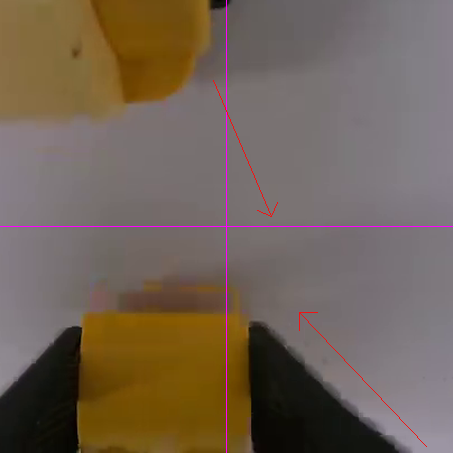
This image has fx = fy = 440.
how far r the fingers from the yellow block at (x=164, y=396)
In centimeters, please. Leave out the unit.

1.6

